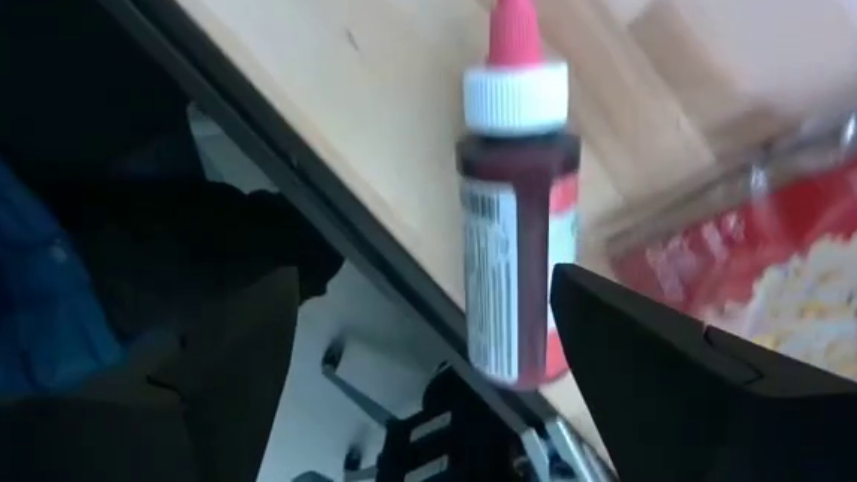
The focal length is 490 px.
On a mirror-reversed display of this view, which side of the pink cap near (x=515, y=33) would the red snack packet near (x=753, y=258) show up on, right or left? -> Left
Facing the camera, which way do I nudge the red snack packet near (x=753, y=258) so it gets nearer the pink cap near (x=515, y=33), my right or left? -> Right
